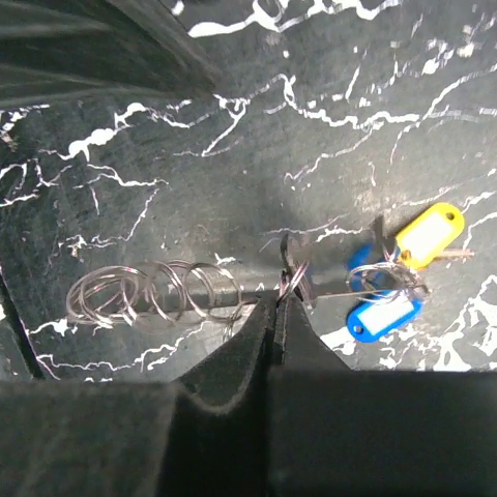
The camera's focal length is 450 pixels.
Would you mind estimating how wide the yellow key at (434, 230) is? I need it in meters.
0.023
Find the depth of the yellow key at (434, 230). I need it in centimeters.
25.1
